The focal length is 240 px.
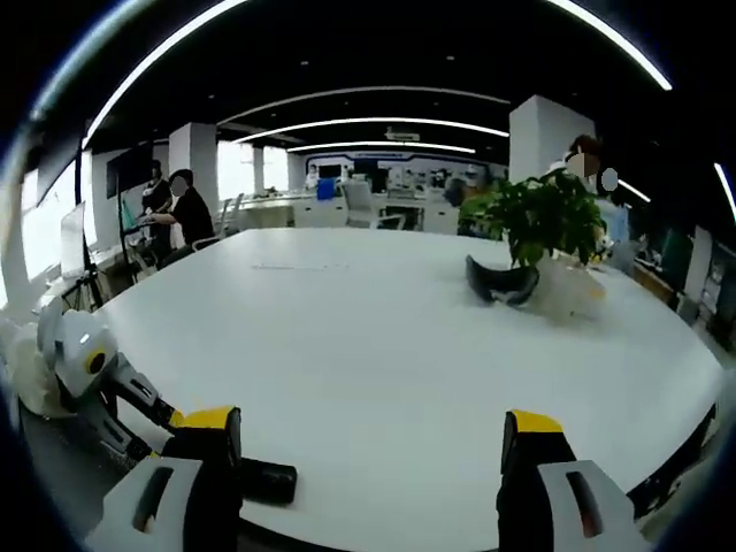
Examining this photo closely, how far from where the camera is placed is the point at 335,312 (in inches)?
17.10

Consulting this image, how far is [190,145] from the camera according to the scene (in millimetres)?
2480

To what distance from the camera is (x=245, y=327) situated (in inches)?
15.01

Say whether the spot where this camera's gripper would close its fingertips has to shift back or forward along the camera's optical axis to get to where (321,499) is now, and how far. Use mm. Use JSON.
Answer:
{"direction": "forward", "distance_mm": 21}

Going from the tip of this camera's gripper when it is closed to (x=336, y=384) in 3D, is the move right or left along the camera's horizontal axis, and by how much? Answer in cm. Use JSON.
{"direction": "left", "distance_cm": 5.3}

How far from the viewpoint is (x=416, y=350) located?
1.120 feet

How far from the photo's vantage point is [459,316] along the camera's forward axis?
16.72 inches

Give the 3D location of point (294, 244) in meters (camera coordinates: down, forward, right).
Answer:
(-0.197, 0.880, -0.287)

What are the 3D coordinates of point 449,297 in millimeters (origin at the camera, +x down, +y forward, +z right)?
(3, 496, 167)

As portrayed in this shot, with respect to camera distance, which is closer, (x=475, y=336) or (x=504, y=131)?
(x=475, y=336)

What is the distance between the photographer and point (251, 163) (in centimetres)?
485.4

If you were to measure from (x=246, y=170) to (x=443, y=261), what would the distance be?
19.304ft

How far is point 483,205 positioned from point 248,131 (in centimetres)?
557.0

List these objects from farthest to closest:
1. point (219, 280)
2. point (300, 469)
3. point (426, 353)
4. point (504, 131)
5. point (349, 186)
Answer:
point (504, 131)
point (349, 186)
point (219, 280)
point (426, 353)
point (300, 469)

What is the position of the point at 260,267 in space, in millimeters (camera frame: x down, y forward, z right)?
(-83, 651, -319)

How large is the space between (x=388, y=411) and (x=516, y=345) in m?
0.246

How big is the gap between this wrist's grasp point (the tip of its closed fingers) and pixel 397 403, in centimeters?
14.6

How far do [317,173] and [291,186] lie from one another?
40.78 inches

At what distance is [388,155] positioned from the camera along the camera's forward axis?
5367mm

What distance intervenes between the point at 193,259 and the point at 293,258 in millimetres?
460

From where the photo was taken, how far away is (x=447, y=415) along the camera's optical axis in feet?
0.772

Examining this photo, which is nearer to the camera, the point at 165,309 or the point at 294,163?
the point at 165,309

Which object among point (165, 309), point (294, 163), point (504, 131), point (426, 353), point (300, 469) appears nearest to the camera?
point (300, 469)

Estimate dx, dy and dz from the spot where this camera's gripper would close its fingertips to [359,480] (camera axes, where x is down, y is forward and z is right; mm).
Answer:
(108, 42, -21)

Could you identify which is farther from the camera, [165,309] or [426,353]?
[165,309]

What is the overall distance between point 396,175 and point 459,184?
109.95 inches

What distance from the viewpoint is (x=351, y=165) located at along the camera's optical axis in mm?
5279
